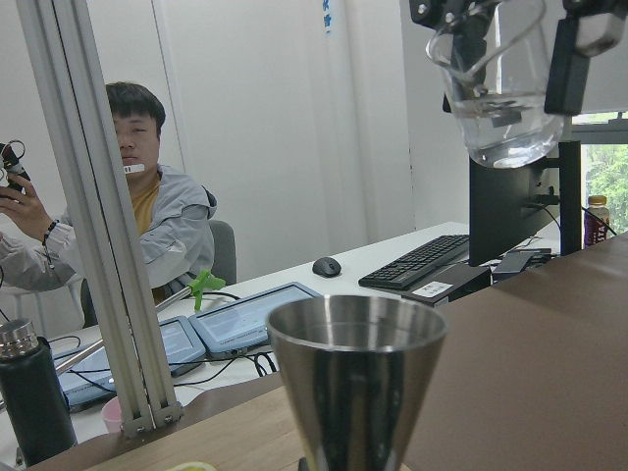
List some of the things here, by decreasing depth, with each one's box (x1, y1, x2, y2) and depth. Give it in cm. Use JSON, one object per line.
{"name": "black computer mouse", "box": [312, 257, 341, 278], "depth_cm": 131.6}
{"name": "black keyboard", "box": [358, 235, 469, 290], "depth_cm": 117.8}
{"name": "green plastic object", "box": [187, 270, 226, 311], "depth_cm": 114.6}
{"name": "plastic drink bottle", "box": [584, 195, 610, 247], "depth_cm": 110.2}
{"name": "black box", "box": [401, 263, 491, 307], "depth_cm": 98.3}
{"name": "black computer monitor", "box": [469, 141, 582, 266], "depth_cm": 92.4}
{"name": "pink cup", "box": [101, 396, 123, 434], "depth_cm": 65.0}
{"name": "black thermos bottle", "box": [0, 319, 77, 466], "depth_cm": 62.6}
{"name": "silver metal cup", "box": [267, 295, 447, 471], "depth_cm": 19.1}

